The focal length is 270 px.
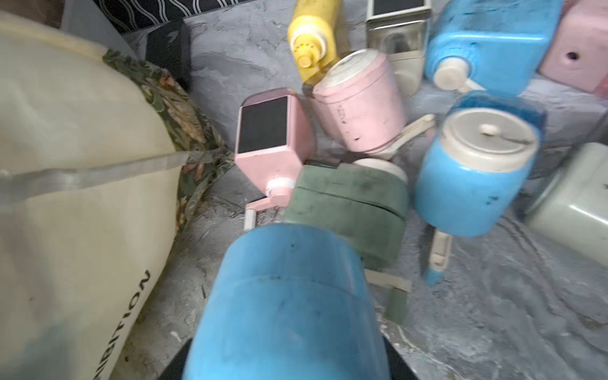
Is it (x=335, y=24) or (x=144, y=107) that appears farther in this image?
(x=335, y=24)

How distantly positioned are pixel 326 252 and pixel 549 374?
193 mm

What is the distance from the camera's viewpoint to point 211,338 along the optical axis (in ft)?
0.222

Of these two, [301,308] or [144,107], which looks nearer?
[301,308]

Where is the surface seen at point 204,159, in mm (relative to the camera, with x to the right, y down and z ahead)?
(-94, -26, 251)

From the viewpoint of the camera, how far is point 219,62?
415mm

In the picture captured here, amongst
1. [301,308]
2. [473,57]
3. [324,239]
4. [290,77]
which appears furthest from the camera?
[290,77]

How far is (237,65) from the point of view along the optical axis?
0.399 m

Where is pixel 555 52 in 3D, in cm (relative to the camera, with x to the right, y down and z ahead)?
(19.9, -10.1, 23.4)

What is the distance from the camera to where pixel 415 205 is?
8.32 inches

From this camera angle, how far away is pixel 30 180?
115 millimetres

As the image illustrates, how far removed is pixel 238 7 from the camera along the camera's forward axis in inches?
18.28

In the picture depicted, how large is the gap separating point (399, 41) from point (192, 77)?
31.5 centimetres

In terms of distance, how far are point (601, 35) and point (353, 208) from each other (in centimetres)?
20.7

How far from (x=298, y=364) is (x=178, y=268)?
0.859ft

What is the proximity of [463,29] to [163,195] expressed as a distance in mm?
271

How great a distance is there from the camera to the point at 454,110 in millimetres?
192

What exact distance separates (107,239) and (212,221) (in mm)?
138

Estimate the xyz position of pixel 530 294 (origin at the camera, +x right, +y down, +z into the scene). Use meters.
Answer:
(0.155, 0.068, 0.195)

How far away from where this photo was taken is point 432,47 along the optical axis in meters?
0.249

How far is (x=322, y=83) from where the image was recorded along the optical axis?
0.223m

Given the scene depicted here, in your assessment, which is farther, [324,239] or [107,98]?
[107,98]

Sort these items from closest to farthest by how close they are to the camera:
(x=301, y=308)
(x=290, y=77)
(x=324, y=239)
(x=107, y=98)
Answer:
(x=301, y=308)
(x=324, y=239)
(x=107, y=98)
(x=290, y=77)
